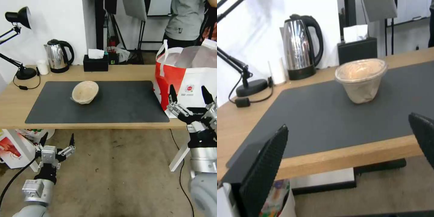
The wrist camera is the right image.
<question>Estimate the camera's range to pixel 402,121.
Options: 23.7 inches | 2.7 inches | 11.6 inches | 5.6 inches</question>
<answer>11.6 inches</answer>
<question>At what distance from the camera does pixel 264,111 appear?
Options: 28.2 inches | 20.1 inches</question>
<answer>20.1 inches</answer>
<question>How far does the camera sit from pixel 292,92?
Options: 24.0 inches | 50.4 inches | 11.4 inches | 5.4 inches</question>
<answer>24.0 inches</answer>
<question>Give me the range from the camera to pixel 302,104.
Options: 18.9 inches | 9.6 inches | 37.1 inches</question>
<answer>18.9 inches</answer>
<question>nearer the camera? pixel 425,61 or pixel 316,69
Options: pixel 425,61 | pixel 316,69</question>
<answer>pixel 425,61</answer>
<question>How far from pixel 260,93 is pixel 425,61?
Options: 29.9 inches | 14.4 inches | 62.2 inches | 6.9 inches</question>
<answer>29.9 inches</answer>
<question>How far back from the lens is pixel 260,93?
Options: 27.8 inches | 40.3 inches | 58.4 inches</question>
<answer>27.8 inches</answer>
